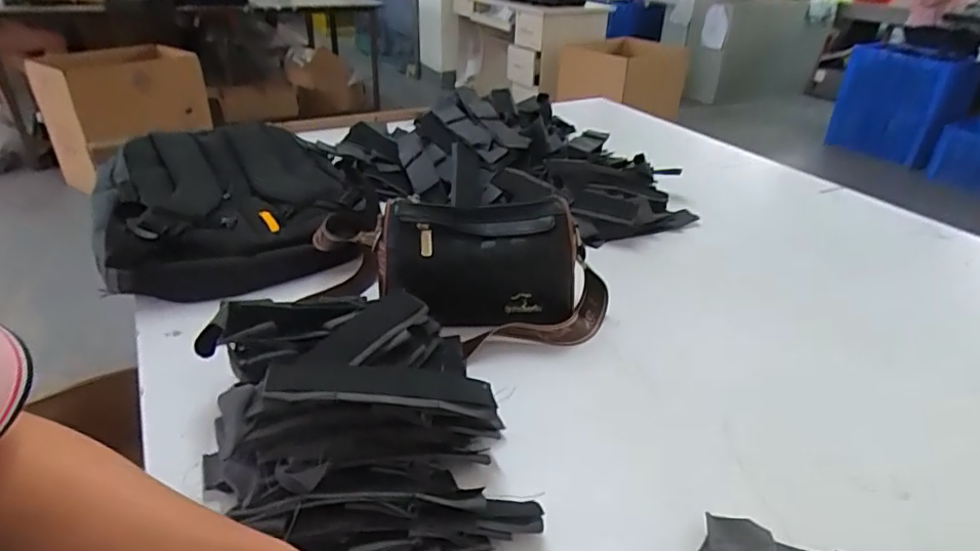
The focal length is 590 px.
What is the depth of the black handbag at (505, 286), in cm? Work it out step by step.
Endpoints: (377, 283), (605, 283)
True size ≈ 25.4 cm
Apparent size = 605 - 377 = 228 px
Depth = focal length · true size / apparent size = 590 · 25.4 / 228 = 65.7 cm
